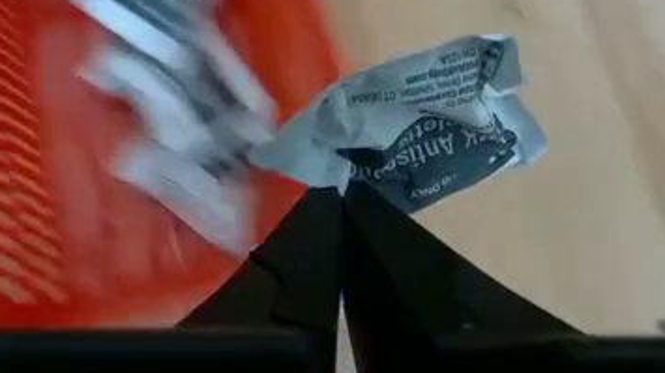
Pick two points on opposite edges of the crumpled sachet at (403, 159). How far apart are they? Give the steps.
Real size ≈ 2.6 cm
Edge pixels: (371, 68), (422, 209)
Size in the image = √((422 − 371)² + (209 − 68)²) = 150 px
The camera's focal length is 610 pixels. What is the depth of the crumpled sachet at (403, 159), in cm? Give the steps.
Distance = focal length × real size ÷ size in the image = 610 × 2.6 ÷ 150 = 10.6 cm
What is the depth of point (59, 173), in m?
0.22
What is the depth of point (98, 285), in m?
0.21
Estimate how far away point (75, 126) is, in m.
0.23
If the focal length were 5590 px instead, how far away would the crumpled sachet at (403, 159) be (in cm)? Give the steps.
Distance = focal length × real size ÷ size in the image = 5590 × 2.6 ÷ 150 = 96.9 cm
